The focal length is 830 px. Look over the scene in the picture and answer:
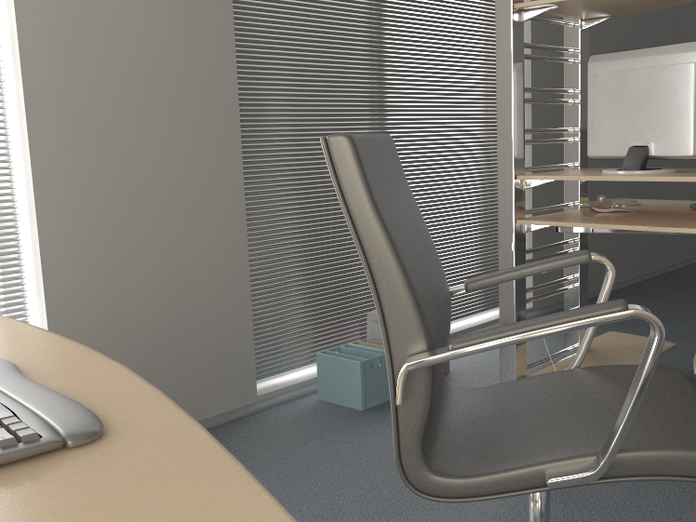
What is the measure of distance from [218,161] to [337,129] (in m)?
0.69

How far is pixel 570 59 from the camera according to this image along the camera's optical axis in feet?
10.4

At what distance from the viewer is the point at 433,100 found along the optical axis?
157 inches

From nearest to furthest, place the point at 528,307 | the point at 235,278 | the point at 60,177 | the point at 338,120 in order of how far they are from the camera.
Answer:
the point at 60,177 < the point at 235,278 < the point at 338,120 < the point at 528,307

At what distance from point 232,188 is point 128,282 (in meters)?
0.53

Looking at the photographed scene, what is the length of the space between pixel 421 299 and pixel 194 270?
5.91ft

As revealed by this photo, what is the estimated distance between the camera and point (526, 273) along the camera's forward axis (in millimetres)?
1726

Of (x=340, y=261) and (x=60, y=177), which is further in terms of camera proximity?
(x=340, y=261)

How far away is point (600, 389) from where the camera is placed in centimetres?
156

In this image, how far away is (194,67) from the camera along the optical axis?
295 centimetres

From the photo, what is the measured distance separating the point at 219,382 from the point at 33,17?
4.59ft

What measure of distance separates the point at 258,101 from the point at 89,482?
8.53 ft

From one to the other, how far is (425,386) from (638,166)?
1716mm

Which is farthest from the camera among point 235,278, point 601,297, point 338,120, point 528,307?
point 528,307

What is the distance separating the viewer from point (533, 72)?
176 inches

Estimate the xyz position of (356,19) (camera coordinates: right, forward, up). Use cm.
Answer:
(4, 360, 105)

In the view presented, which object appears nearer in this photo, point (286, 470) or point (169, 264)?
point (286, 470)

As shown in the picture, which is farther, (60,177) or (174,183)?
(174,183)

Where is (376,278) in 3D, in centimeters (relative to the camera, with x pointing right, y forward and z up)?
(4, 129, -3)

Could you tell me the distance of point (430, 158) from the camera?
402 cm

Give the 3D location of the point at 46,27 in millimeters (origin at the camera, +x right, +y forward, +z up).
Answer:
(-909, 2570, 707)

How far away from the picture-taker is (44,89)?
2576 millimetres

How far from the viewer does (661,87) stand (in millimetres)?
2652
